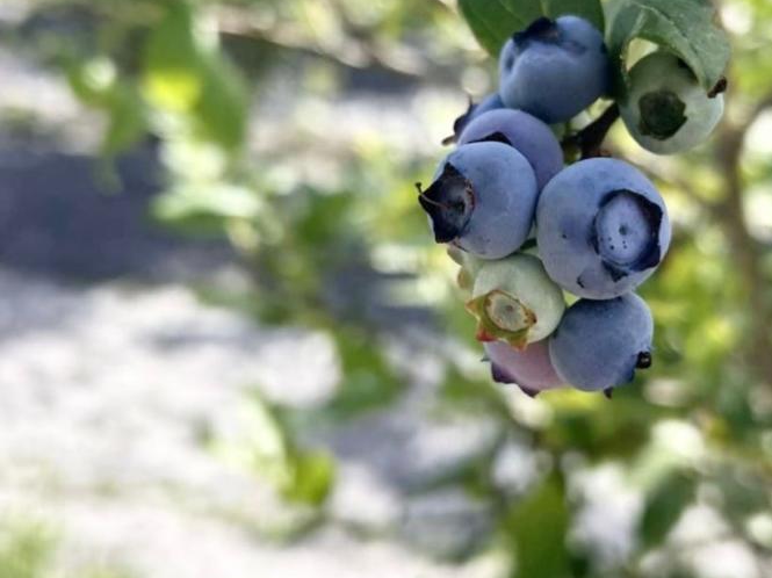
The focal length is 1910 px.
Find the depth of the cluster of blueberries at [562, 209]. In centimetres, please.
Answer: Close to 21.7 centimetres.
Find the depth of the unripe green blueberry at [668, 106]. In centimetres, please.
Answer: Close to 22.7 centimetres.
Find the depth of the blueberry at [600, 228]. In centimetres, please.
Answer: Close to 21.6 centimetres.
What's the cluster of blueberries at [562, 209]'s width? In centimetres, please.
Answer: Around 2.9 centimetres, I'd say.
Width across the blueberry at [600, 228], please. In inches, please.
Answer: That'd be about 0.6 inches.
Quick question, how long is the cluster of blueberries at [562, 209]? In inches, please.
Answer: Looks like 1.7 inches.
